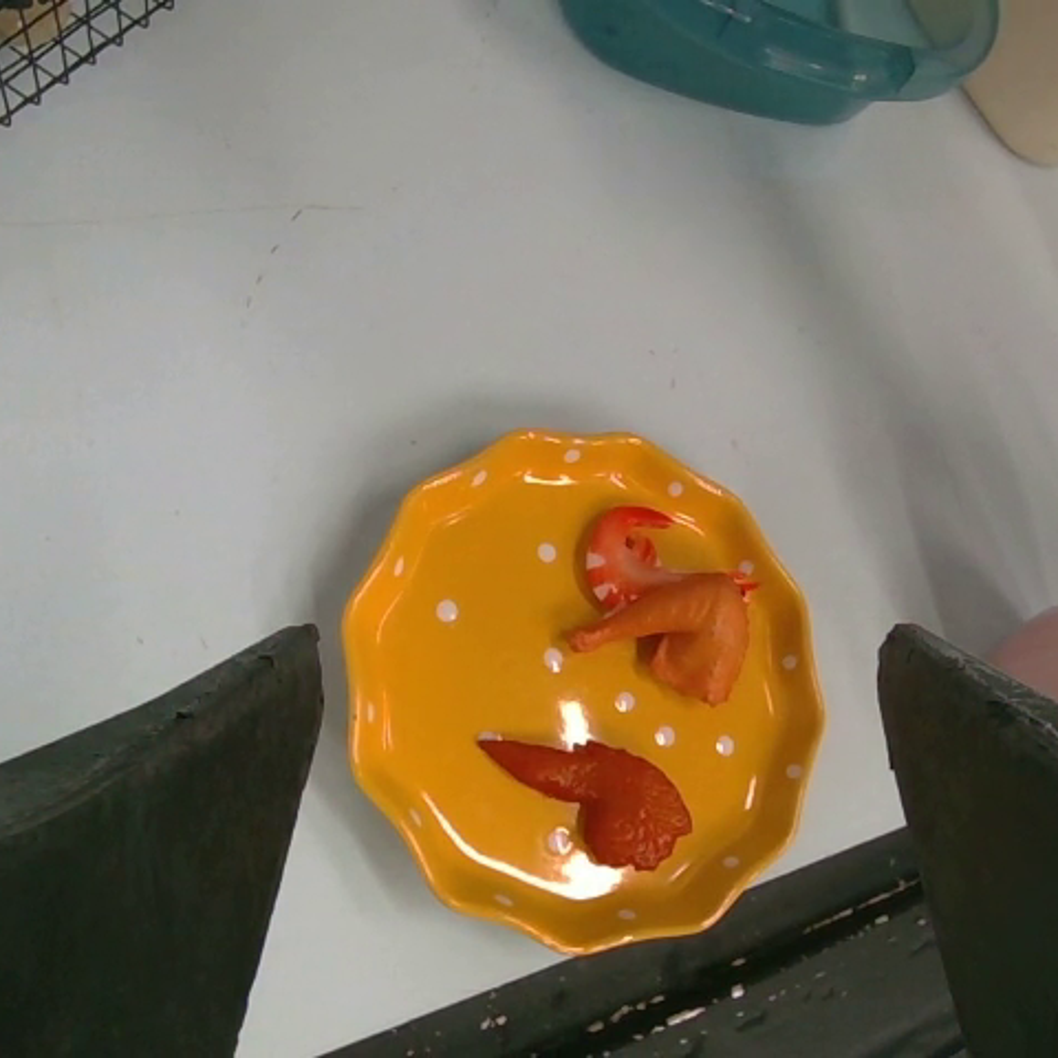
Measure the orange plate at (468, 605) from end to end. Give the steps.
Actual span: about 19.3 cm
Edges: (535, 432), (623, 942)
Span in the image = sqrt((623 - 535)^2 + (942 - 432)^2) = 518 px
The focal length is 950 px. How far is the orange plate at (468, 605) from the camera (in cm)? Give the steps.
Depth = focal length * actual span / span in the image = 950 * 19.3 / 518 = 35.4 cm
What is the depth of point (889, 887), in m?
0.418
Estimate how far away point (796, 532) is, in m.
0.446
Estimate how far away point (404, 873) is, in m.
0.332
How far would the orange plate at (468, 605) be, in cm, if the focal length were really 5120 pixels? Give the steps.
Depth = focal length * actual span / span in the image = 5120 * 19.3 / 518 = 190.8 cm
